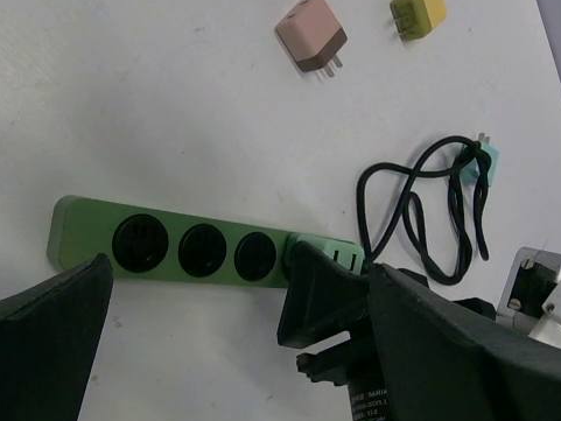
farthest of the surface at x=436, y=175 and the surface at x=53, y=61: surface at x=436, y=175
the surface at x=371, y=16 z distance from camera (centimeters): 42.3
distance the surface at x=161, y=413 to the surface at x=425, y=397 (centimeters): 29.0
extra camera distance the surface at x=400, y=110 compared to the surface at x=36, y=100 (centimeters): 20.0
